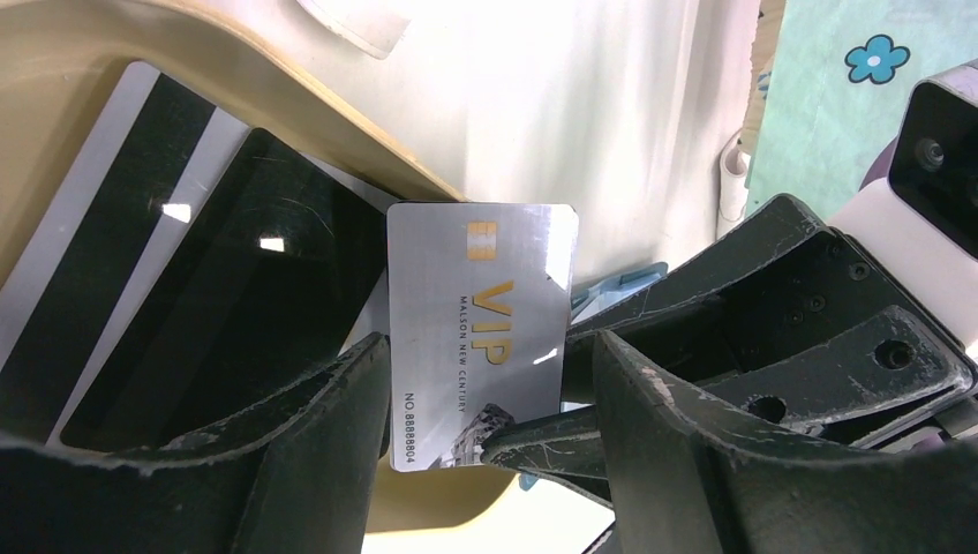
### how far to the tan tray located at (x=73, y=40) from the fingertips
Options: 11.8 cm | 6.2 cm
11.8 cm

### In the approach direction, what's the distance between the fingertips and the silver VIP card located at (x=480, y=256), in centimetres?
1.5 cm

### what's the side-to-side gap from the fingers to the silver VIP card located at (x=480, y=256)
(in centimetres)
Left by 0.3 cm

